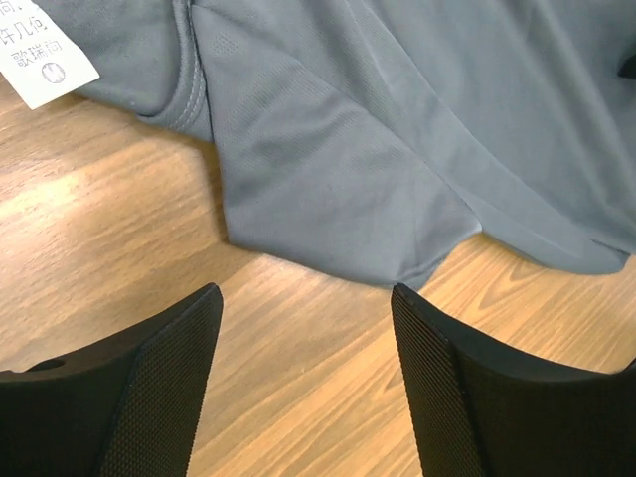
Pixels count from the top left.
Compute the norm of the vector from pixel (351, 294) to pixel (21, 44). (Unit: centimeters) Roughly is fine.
About 18 cm.
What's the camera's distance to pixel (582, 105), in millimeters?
About 295 mm.
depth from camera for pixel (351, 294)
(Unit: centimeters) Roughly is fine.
About 23 cm.
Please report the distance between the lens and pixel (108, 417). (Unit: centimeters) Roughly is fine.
About 7 cm.
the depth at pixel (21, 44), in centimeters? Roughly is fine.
About 13 cm.
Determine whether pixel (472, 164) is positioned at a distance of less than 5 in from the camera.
No.
